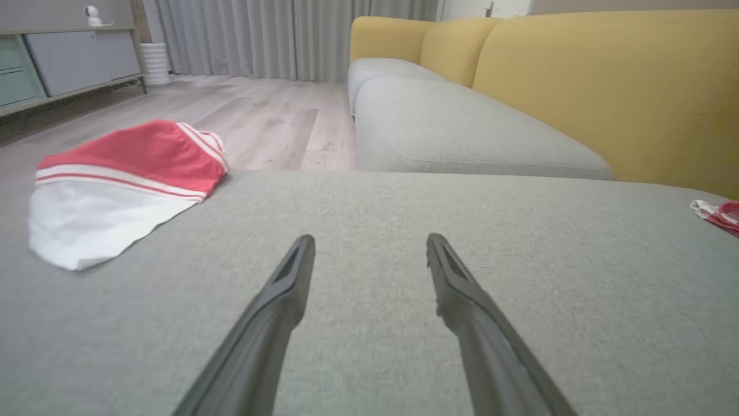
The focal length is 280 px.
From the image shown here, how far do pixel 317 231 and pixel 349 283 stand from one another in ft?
0.24

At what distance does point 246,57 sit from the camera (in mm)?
3193

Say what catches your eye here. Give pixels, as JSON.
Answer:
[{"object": "garment", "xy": [721, 212]}]

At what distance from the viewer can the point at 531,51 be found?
101.7 centimetres

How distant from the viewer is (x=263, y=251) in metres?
0.24

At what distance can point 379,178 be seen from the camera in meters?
0.39

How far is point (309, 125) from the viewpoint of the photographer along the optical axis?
72.51 inches

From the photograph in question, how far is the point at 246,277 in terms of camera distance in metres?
0.21

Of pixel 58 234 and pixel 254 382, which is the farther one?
pixel 58 234

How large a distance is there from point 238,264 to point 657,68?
902mm

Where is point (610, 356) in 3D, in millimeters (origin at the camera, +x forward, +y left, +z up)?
(178, -159, -90)

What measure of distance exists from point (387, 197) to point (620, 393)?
0.826 ft

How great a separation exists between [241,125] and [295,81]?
5.917 ft

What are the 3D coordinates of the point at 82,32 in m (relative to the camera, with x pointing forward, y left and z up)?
(1.626, 1.797, 1.176)

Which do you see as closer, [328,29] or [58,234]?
[58,234]

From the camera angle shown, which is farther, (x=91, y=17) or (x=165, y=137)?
(x=91, y=17)

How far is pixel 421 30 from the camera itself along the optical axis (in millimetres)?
2384

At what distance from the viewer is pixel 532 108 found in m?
1.00
